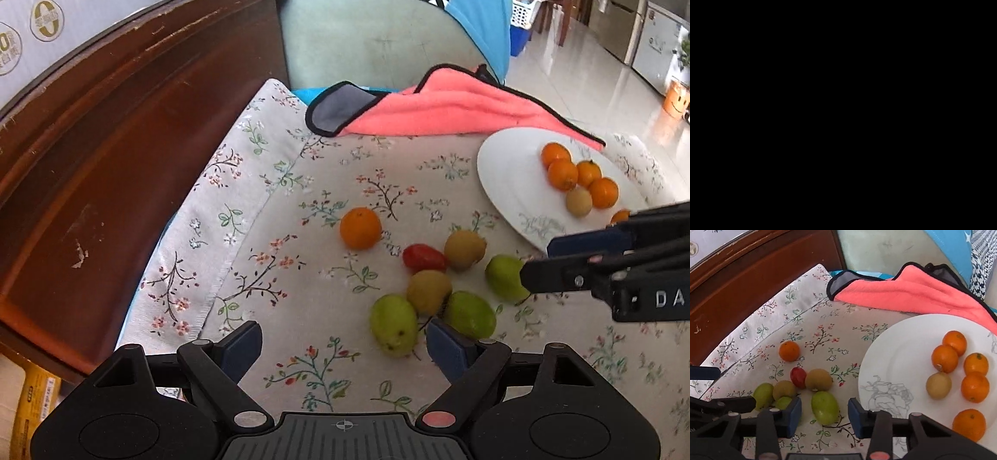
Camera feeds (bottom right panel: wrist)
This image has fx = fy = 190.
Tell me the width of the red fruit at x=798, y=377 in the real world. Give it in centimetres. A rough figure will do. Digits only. 2
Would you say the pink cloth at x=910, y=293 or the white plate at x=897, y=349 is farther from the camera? pink cloth
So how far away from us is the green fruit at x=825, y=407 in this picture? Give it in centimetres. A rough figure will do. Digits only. 18
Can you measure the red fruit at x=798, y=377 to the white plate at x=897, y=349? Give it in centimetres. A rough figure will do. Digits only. 13
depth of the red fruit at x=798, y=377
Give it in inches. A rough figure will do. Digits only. 9
